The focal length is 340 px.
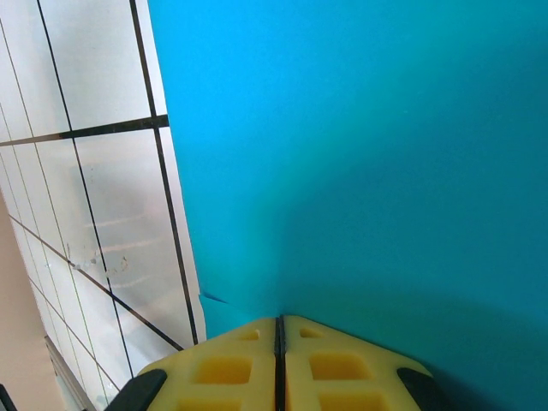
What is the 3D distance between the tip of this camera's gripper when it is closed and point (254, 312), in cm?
1.2

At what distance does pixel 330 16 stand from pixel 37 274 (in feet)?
1.698

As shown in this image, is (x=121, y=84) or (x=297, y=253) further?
(x=121, y=84)

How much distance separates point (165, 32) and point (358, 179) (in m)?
0.074

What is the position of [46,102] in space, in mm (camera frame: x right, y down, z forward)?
(-140, -66, 207)

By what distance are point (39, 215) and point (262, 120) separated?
32.7cm

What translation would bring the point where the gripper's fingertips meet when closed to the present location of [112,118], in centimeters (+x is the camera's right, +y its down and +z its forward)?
(-7.0, -7.3, 4.9)

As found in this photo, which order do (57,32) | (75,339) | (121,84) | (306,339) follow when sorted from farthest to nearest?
(75,339), (57,32), (121,84), (306,339)

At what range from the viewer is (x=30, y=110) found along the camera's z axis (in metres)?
0.240

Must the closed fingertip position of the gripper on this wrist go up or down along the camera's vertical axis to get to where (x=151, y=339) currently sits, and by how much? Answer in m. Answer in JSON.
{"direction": "down", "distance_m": 0.035}

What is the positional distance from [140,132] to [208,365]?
91mm

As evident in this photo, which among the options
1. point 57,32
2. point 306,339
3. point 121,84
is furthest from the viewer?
point 57,32

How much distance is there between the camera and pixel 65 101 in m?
0.180

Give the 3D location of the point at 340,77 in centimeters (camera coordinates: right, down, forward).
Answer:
(1.2, -2.5, 6.3)

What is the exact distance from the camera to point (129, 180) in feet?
0.479

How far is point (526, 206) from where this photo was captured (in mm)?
48

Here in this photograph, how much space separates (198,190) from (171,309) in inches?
2.74

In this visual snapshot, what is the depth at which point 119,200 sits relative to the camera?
161 millimetres

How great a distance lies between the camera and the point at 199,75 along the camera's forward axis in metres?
0.092

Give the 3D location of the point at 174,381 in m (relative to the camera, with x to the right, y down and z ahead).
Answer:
(-0.018, 0.031, 0.060)

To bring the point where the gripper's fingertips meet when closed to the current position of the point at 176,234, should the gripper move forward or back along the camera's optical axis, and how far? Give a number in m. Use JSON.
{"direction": "forward", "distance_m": 0.035}

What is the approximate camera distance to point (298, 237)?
0.266 feet

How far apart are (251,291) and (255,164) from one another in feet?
0.126

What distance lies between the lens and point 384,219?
64 mm

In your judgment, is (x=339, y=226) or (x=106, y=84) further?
(x=106, y=84)

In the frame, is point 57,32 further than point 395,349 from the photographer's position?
Yes

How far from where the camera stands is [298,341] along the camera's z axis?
0.243 ft
